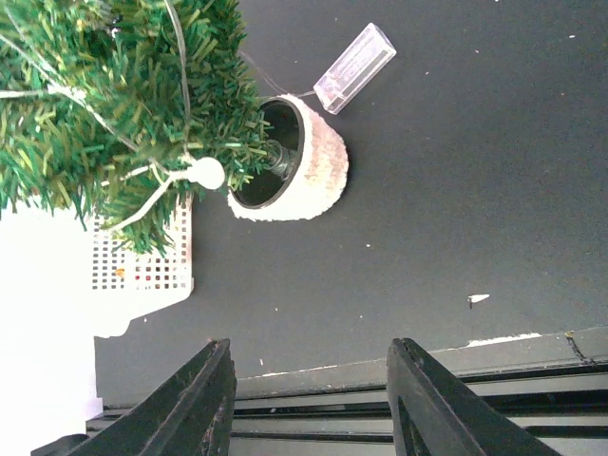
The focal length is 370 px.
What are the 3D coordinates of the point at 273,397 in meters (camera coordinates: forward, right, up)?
(0.393, -0.029, -0.179)

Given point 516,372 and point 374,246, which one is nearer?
point 516,372

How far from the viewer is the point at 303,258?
368 mm

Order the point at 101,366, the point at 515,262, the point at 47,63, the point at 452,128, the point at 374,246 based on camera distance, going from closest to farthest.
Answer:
the point at 47,63
the point at 515,262
the point at 452,128
the point at 374,246
the point at 101,366

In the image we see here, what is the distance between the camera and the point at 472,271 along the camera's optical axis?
10.14 inches

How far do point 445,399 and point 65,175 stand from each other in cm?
17.8

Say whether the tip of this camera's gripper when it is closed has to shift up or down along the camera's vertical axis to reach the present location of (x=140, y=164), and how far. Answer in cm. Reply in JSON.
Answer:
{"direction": "up", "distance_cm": 6.6}

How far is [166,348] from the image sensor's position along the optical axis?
54.8 centimetres

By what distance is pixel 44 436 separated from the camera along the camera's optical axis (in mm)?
698

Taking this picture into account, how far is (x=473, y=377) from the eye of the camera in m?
0.258

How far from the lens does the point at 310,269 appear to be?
361mm

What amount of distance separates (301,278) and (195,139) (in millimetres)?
205

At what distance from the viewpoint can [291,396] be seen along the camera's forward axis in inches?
14.85

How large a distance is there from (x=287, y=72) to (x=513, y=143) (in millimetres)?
250

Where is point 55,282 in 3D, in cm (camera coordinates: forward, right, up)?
(79.6, -52.9, -11.6)

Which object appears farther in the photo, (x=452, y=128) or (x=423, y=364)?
(x=452, y=128)

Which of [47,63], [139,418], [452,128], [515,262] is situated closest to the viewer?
[139,418]

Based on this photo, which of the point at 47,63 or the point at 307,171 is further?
the point at 307,171

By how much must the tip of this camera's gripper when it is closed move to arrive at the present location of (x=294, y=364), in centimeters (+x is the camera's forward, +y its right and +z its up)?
(27.3, -0.9, -10.1)

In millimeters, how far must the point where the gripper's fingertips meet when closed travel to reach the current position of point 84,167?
144

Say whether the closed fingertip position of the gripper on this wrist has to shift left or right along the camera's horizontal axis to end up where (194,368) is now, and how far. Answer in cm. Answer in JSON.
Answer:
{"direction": "left", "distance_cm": 2.4}

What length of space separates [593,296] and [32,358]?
2.920ft

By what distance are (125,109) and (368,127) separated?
0.696 ft

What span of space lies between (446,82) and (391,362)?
0.826ft

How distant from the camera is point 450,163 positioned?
0.895 ft

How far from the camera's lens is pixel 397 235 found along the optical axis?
0.299 metres

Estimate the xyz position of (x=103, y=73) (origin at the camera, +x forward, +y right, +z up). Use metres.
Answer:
(0.164, -0.088, 0.069)
